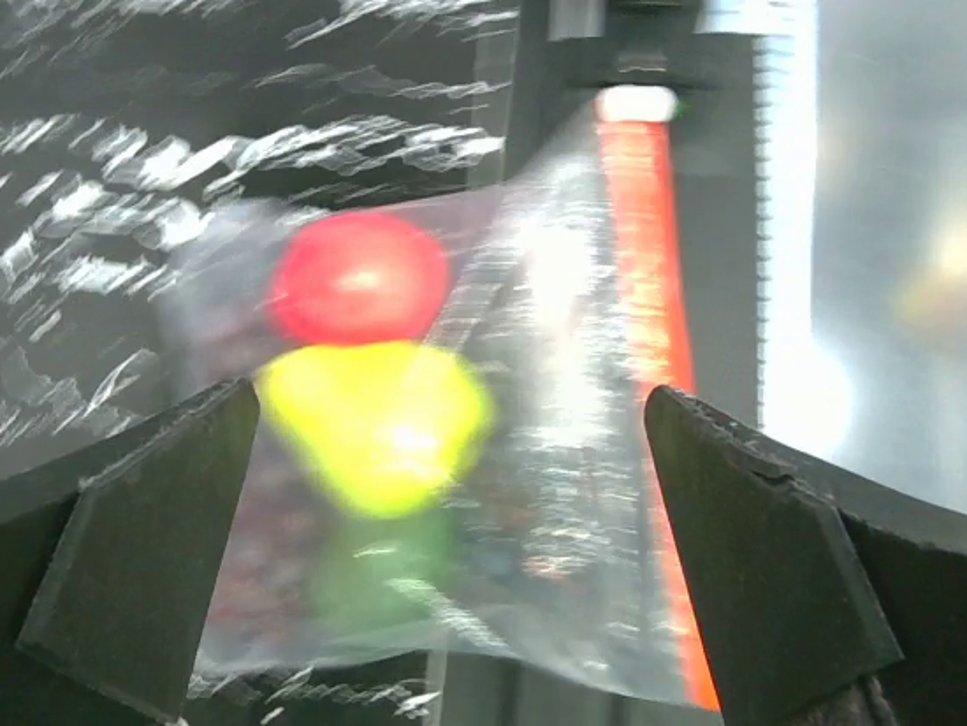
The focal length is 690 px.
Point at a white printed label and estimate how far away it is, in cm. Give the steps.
Location: (741, 4)
Opposite edges: (705, 3), (807, 8)
Apparent size = sqrt((807 - 705)^2 + (8 - 3)^2) = 102 px
True size ≈ 5.8 cm
Distance = focal length * true size / apparent size = 690 * 5.8 / 102 = 39.2 cm
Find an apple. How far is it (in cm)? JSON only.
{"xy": [348, 303], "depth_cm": 31.2}
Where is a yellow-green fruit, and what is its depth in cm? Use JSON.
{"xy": [389, 419], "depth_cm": 27.3}
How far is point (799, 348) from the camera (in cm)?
35.3
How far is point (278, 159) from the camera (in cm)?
41.6
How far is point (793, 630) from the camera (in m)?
0.080
